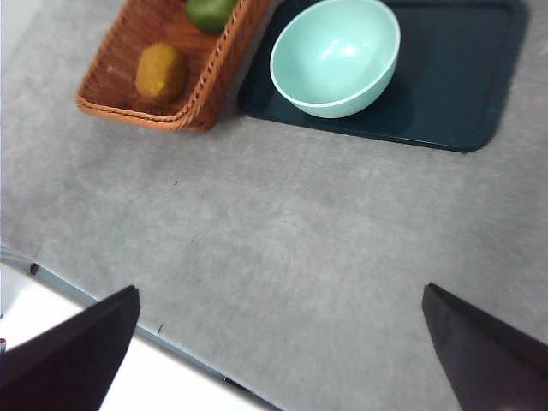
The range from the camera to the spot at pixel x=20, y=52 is 0.68m.
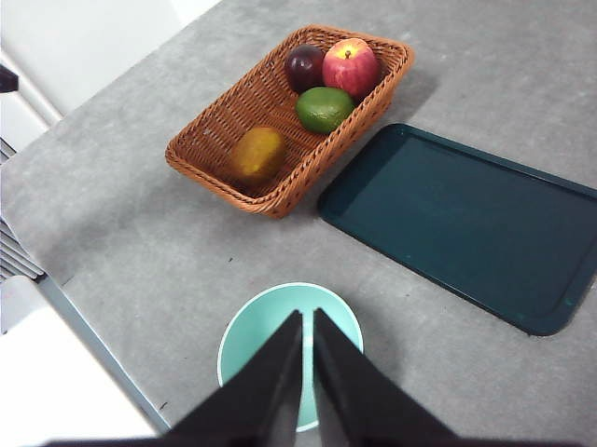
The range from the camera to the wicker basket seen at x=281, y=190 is 0.43m.
